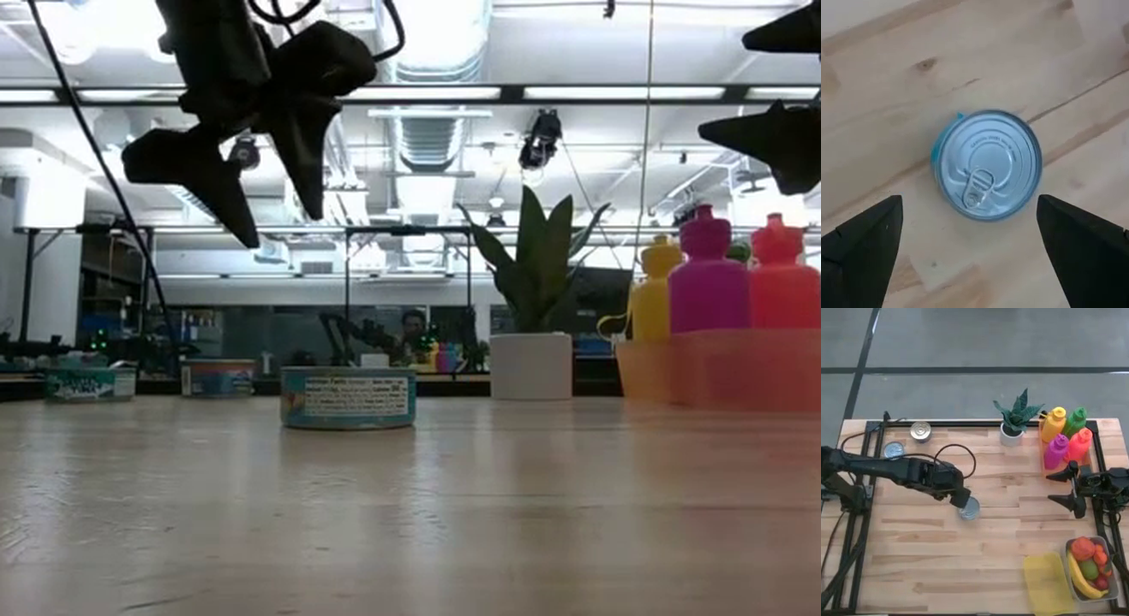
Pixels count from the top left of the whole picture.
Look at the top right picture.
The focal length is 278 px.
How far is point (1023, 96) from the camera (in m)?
0.250
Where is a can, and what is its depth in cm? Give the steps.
Location: (987, 164)
Opposite edges: (950, 204), (1024, 122)
Span in pixels = √((1024 - 950)² + (204 - 122)²) = 110 px
Actual span ≈ 8.5 cm
Depth = focal length × actual span / span in pixels = 278 × 8.5 / 110 = 21.5 cm
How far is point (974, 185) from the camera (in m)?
0.209
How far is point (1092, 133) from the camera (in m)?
0.271
